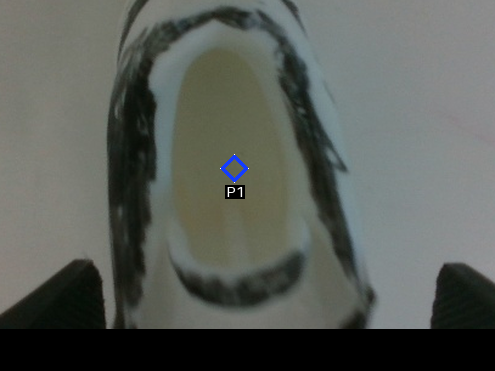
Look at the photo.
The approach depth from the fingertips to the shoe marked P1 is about 5 cm.
